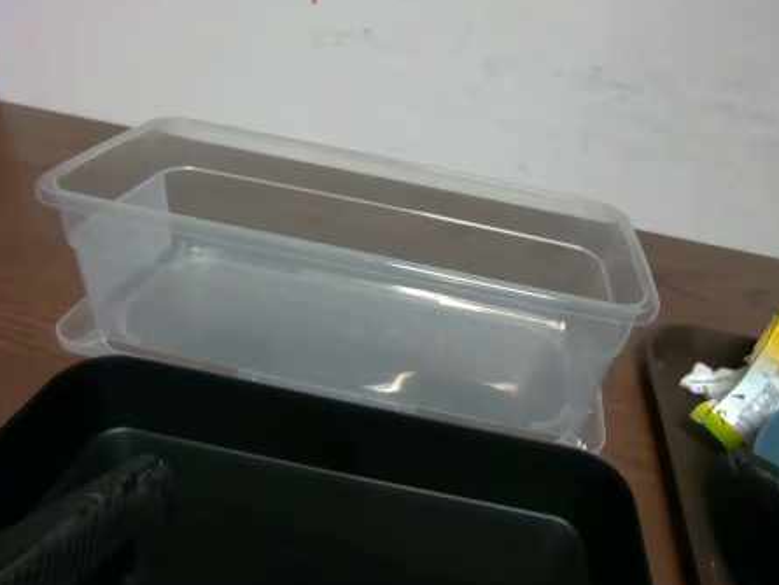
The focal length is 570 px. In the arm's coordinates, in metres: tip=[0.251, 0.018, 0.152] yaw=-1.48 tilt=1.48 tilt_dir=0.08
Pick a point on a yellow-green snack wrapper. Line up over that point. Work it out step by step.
Yellow-green snack wrapper: at (767, 377)
Going straight down, the gripper lands: below the image
Error right in the image ≈ 0.228 m
Error up in the image ≈ 0.204 m
Image right, in the arm's axes = (cos(yaw), sin(yaw)) = (cos(-1.48), sin(-1.48)) = (0.091, -0.996)
Image up, in the arm's axes = (-sin(yaw), cos(yaw)) = (0.996, 0.091)
Move = error right · image right + error up · image up = 0.228 · (0.091, -0.996) + 0.204 · (0.996, 0.091) = (0.224, -0.209) m
Goal = tip + move = (0.251, 0.018) + (0.224, -0.209) = (0.475, -0.191) m
Distance to move = √(0.224² + (-0.209)²) = 0.306 m
Already lined up (within 0.02 m)? 0.306 ≥ 0.02, so no
